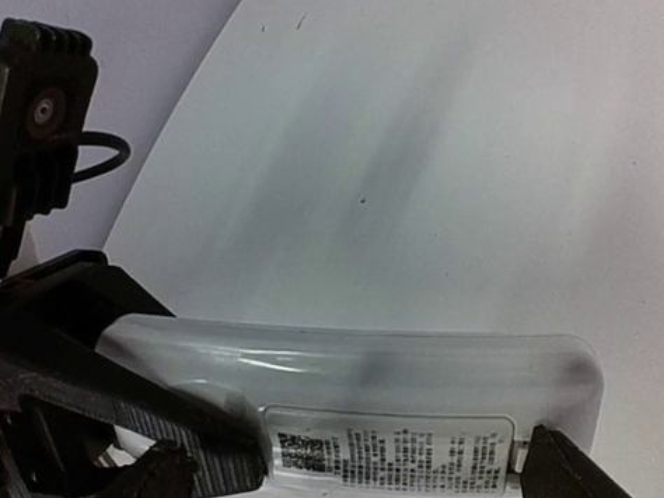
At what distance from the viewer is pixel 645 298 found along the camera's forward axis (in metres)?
0.237

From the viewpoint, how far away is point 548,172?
0.295m

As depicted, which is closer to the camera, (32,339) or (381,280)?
(32,339)

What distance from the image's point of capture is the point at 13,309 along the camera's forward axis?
0.114m

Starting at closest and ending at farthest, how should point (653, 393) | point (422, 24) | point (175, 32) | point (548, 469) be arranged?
1. point (548, 469)
2. point (653, 393)
3. point (422, 24)
4. point (175, 32)

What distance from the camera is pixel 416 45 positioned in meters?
0.395

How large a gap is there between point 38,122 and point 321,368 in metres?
0.098

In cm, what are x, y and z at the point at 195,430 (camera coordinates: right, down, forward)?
(-3.2, 4.2, 10.3)

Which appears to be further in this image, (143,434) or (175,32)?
(175,32)

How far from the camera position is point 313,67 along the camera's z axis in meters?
0.458

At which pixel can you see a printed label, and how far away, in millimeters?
(391, 446), 99 millimeters

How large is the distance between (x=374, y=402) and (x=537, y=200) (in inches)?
9.44

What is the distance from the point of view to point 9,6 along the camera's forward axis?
0.418 meters

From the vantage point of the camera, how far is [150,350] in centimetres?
11.5

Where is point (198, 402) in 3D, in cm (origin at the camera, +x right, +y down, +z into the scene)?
(-3.3, 3.7, 11.1)

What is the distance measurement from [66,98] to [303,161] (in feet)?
1.007

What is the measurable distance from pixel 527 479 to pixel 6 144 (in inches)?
5.92

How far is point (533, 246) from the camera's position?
0.936ft
